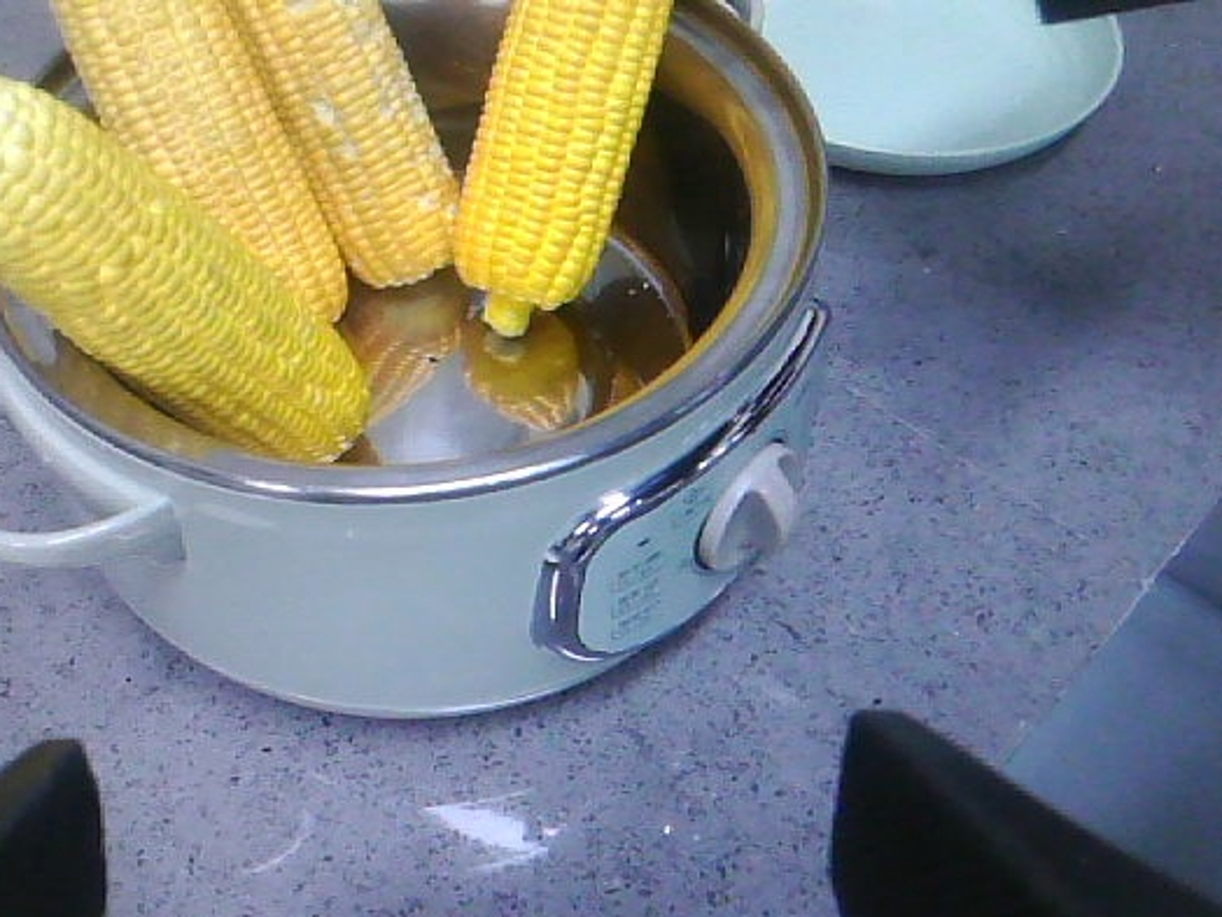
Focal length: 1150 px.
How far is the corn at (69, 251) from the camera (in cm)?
27.0
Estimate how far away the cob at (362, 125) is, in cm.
37.7
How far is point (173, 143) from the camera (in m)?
0.340
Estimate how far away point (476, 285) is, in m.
0.389
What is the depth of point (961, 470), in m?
0.425
